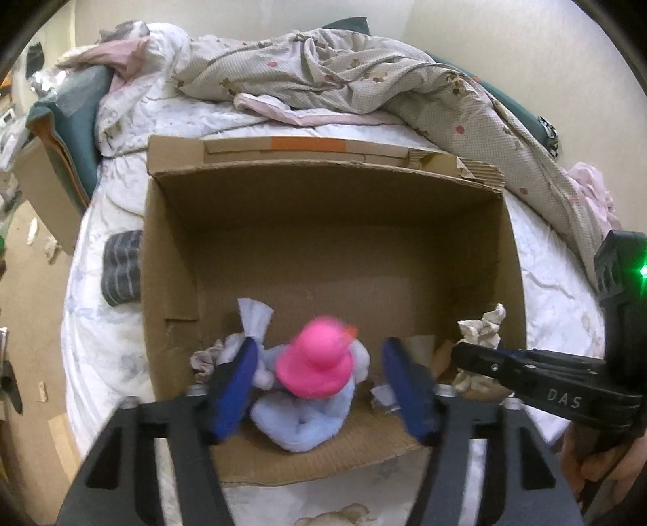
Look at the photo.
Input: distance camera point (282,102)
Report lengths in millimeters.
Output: Approx. 524 mm
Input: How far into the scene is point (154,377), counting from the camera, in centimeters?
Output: Approx. 10 cm
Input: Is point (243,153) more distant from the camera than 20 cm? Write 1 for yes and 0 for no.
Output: 1
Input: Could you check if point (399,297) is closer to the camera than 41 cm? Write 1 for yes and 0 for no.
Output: 1
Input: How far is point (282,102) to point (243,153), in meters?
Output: Approx. 0.38 m
